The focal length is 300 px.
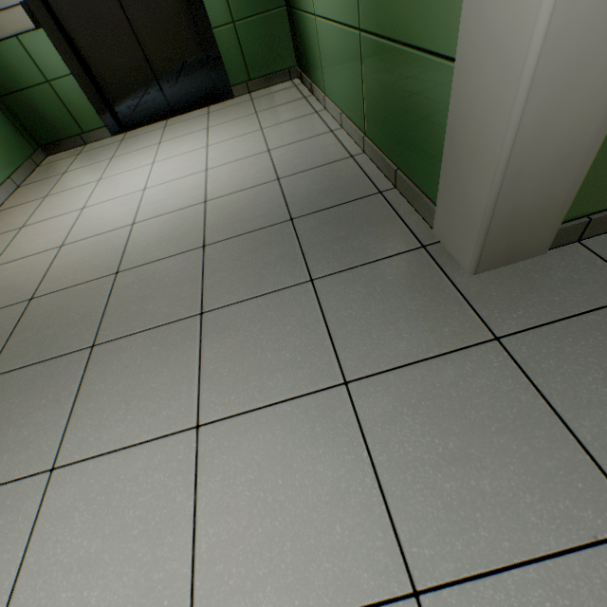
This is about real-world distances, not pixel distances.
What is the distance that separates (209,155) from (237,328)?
6.36 ft

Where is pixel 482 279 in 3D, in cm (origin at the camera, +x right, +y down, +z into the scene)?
(66, -9, 113)

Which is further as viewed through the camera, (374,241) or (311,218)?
(311,218)

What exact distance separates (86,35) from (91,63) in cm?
22

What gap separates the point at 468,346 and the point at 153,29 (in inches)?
163

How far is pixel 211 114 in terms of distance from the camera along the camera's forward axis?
3.30 meters

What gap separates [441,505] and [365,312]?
0.62 meters

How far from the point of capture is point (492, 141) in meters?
0.84

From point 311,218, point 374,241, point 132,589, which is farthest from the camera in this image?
point 311,218

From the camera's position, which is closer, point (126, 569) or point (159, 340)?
point (126, 569)

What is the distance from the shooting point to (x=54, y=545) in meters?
0.85

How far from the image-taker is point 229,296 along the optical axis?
4.45 ft

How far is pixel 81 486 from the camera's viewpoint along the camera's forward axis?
940mm

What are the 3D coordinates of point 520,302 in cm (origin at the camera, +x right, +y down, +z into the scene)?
(74, 0, 103)

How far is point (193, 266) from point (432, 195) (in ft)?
3.87

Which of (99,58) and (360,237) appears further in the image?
(99,58)

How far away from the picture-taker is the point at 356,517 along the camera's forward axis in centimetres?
75

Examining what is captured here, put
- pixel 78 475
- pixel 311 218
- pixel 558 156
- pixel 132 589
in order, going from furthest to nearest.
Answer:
pixel 311 218 → pixel 78 475 → pixel 558 156 → pixel 132 589

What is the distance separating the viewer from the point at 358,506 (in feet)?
2.49

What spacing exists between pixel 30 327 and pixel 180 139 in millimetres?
2236

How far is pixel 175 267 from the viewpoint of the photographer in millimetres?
1584

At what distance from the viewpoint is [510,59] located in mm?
707

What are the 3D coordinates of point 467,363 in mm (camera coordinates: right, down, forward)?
(504, 186, 935)
